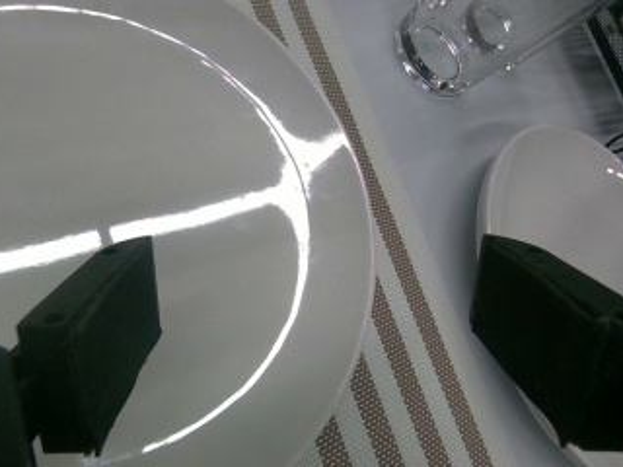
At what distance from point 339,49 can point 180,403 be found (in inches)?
7.42

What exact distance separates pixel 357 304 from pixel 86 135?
0.116m

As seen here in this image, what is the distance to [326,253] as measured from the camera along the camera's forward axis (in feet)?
0.560

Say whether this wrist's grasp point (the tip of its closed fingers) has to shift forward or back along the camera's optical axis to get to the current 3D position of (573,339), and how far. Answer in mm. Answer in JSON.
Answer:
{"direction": "back", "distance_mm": 42}

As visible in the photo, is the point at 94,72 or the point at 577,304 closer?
the point at 577,304

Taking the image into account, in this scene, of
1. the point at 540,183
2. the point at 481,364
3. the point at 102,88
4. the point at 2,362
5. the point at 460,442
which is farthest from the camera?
the point at 540,183

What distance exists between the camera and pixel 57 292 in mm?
70

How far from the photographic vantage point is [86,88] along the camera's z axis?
0.147m

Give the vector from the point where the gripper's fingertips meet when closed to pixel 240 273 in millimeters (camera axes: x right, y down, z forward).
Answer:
(-26, 7, 43)

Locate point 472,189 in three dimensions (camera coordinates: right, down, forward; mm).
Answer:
(91, -25, 250)

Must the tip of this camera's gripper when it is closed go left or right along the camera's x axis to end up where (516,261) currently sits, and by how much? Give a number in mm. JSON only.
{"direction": "right", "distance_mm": 40}

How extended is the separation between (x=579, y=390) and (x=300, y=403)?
0.293ft

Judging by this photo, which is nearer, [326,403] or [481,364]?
[326,403]

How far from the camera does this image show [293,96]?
0.595 feet

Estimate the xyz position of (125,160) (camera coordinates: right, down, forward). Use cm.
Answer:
(-6.7, -2.6, 14.7)

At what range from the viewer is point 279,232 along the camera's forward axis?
170 mm

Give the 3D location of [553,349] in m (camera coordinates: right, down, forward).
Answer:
(0.041, 0.020, 0.076)

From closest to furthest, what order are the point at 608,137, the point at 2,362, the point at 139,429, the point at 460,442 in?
the point at 2,362 < the point at 139,429 < the point at 460,442 < the point at 608,137

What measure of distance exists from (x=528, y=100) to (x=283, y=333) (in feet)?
0.878

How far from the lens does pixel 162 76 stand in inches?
6.45

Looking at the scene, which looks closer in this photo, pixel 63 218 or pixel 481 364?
pixel 63 218

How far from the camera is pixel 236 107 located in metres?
0.177

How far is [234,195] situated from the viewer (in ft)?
0.544

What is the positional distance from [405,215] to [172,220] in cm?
11.7

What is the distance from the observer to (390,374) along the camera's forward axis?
183mm

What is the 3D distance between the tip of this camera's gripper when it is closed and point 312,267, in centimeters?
5.4

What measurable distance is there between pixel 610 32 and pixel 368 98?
0.810ft
